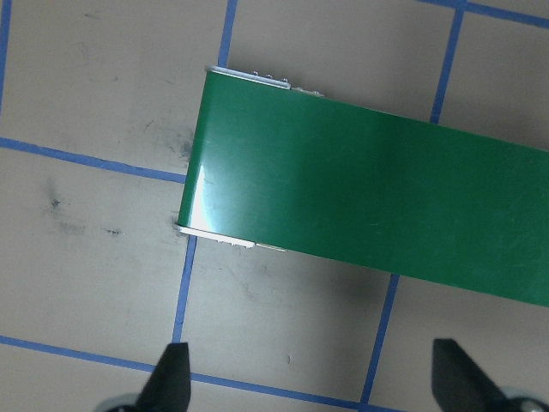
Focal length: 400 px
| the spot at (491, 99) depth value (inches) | 17.3 |
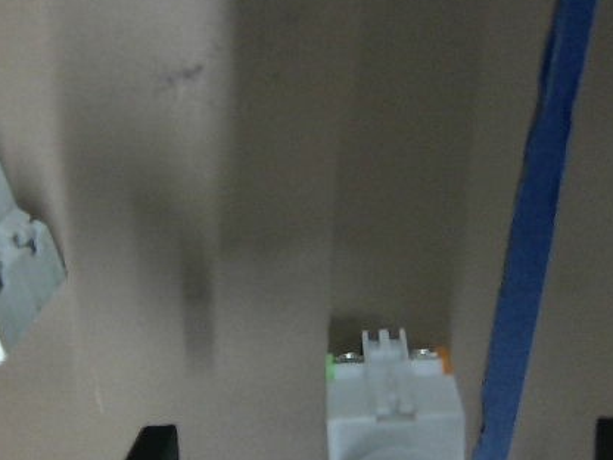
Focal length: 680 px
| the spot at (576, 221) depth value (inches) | 6.5 |
